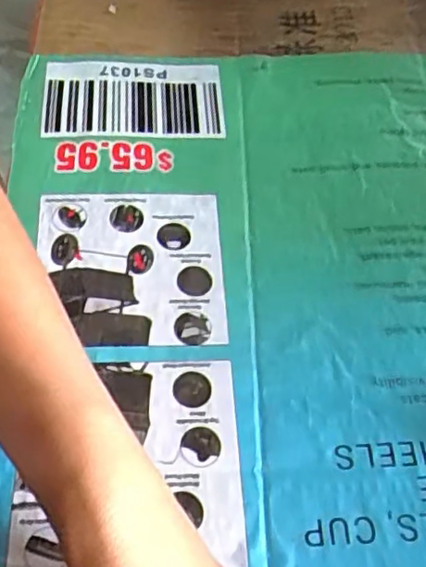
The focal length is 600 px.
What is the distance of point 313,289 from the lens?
33.6cm

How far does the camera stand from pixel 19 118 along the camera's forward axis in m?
0.38

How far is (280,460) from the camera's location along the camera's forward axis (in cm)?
28.6

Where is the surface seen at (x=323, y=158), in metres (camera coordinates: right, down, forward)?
(0.070, -0.079, 0.381)

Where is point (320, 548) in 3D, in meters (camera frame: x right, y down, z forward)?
(0.048, 0.120, 0.268)

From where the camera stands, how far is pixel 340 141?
0.39 metres

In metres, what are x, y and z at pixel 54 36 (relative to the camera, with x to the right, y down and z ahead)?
(-0.115, -0.179, 0.430)

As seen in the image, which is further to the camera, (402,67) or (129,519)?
(402,67)

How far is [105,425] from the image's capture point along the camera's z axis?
0.635 feet

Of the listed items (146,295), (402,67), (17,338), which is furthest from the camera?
(402,67)

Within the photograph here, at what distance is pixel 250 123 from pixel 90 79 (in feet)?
0.38

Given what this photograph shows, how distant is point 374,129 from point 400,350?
0.513 ft

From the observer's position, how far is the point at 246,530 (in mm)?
270

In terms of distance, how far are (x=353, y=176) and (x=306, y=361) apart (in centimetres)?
13.1

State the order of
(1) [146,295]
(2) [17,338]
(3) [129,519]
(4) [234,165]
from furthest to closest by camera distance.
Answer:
(4) [234,165] > (1) [146,295] > (2) [17,338] > (3) [129,519]

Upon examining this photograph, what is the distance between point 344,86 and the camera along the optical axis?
415mm

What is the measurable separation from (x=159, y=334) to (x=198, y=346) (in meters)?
0.02

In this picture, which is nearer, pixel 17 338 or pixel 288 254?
pixel 17 338

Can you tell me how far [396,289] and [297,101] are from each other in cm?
15.4

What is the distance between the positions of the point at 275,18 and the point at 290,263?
0.22 m

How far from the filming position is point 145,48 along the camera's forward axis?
43.9cm

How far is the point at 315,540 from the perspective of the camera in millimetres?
270

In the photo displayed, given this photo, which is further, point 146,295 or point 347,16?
point 347,16
